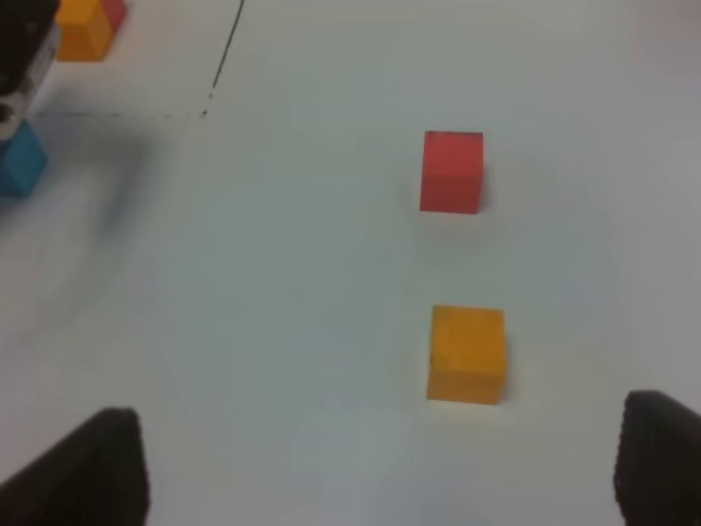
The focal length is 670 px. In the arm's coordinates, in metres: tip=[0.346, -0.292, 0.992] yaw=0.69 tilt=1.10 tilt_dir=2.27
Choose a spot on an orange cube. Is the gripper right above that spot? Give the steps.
Orange cube: at (468, 353)
Going straight down, the gripper lands: below the picture
Error right in the picture ≈ 0.064 m
Error up in the picture ≈ 0.138 m
Picture right, in the arm's axes = (cos(yaw), sin(yaw)) = (cos(0.69), sin(0.69)) = (0.771, 0.637)
Picture up, in the arm's axes = (-sin(yaw), cos(yaw)) = (-0.637, 0.771)
Move = error right × picture right + error up × picture up = 0.064 × (0.771, 0.637) + 0.138 × (-0.637, 0.771) = (-0.039, 0.147) m
New position = tip + move = (0.346, -0.292) + (-0.039, 0.147) = (0.307, -0.145) m
Distance to move = √((-0.039)² + 0.147²) = 0.152 m
Lined up (within 0.02 m)? 0.152 ≥ 0.02, so no
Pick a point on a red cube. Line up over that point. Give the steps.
Red cube: at (451, 169)
Going straight down, the gripper lands: below the picture
Error right in the picture ≈ 0.071 m
Error up in the picture ≈ 0.275 m
Picture right, in the arm's axes = (cos(yaw), sin(yaw)) = (cos(0.69), sin(0.69)) = (0.771, 0.637)
Picture up, in the arm's axes = (-sin(yaw), cos(yaw)) = (-0.637, 0.771)
Move = error right × picture right + error up × picture up = 0.071 × (0.771, 0.637) + 0.275 × (-0.637, 0.771) = (-0.120, 0.257) m
New position = tip + move = (0.346, -0.292) + (-0.120, 0.257) = (0.226, -0.035) m
Distance to move = √((-0.120)² + 0.257²) = 0.284 m
Lined up to begin with (within 0.02 m)? 0.284 ≥ 0.02, so no
